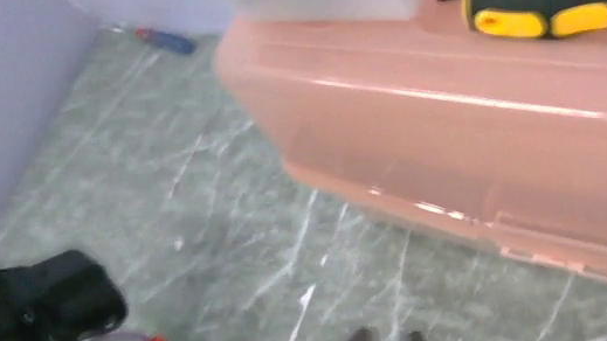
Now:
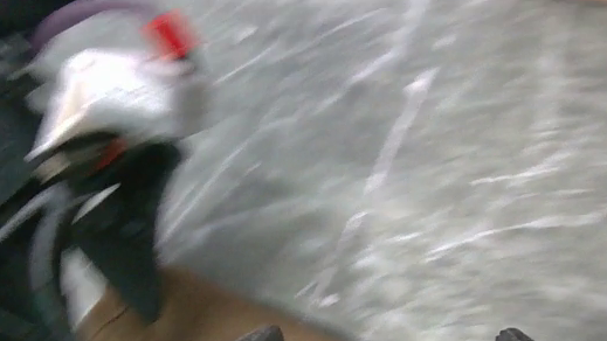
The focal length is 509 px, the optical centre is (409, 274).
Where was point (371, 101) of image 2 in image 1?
[269, 312]
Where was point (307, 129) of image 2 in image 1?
[225, 334]
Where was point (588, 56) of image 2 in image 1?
[421, 278]
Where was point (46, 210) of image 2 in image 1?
moved
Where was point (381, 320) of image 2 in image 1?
out of view
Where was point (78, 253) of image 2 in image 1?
out of view
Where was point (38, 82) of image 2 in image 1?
moved
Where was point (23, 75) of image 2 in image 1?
moved
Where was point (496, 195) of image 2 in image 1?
out of view
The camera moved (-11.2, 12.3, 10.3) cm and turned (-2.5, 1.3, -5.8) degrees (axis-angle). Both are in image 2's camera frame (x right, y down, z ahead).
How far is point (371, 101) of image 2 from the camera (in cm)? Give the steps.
Match in image 1: (269, 312)
Lens distortion: small
Without the rotation = (269, 312) rotated by (2.5, -1.3, 5.8) degrees = (255, 275)
Shift in y = 275 - 101 = 174 px
Pixels from centre = 275 - 274 = 1 px
Depth = (focal length * move down - pixels from centre * move ahead) / shift = (509 * 12.3 - 1 * 10.3) / 174 = (6260.7 - 10.3) / 174 = 6250.4 / 174 = 35.9 cm
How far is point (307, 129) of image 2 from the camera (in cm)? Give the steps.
Match in image 1: (225, 334)
Lens distortion: small
Without the rotation = (225, 334) rotated by (2.5, -1.3, 5.8) degrees = (208, 292)
Shift in y = 292 - 129 = 163 px
Pixels from centre = 292 - 274 = 18 px
Depth = (focal length * move down - pixels from centre * move ahead) / shift = (509 * 12.3 - 18 * 10.3) / 163 = (6260.7 - 185.4) / 163 = 6075.3 / 163 = 37.3 cm
